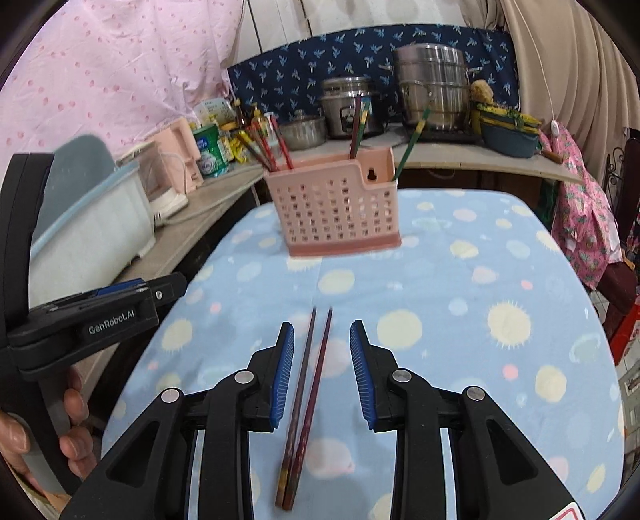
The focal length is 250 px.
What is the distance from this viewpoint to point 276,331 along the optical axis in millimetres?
299

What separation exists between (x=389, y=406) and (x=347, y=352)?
0.651ft

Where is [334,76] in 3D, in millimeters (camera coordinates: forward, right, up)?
(903, 60, 899)

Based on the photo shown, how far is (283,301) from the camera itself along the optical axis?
0.338 metres

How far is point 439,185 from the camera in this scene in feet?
2.252

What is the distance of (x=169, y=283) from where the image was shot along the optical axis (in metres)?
0.151

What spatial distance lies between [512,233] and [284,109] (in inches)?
47.05

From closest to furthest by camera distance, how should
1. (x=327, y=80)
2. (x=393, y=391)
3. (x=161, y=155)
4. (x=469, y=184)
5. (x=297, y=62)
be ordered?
1. (x=393, y=391)
2. (x=161, y=155)
3. (x=469, y=184)
4. (x=327, y=80)
5. (x=297, y=62)

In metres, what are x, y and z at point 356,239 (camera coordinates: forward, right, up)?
(0.371, 0.053, 0.045)

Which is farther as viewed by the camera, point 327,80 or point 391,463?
point 327,80

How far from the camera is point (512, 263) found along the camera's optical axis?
0.943ft

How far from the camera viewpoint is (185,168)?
2.080 ft

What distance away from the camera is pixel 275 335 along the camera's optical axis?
29.6cm

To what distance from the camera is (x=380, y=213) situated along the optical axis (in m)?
0.343

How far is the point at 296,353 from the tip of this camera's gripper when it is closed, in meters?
0.155

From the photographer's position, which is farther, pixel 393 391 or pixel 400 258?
pixel 400 258

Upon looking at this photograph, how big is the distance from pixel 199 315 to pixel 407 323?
29.9cm

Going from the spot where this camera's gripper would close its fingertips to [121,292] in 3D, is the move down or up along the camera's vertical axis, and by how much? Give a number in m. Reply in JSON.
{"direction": "up", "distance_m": 0.025}

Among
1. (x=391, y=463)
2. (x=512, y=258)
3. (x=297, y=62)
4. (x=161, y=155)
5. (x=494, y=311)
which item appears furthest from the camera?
(x=297, y=62)

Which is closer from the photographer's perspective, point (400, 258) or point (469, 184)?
point (400, 258)

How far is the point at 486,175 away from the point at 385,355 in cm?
81.2

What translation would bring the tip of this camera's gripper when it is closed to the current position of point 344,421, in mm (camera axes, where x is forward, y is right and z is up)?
(70, 20, -105)

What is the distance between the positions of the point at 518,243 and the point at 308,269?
35.4 centimetres

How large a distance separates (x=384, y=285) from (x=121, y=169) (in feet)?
1.586

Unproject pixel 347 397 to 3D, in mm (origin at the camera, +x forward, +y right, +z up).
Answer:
(217, 25, -125)

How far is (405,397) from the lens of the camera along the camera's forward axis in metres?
0.067

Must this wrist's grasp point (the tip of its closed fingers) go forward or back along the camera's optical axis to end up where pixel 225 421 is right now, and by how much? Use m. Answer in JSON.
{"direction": "back", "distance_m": 0.073}
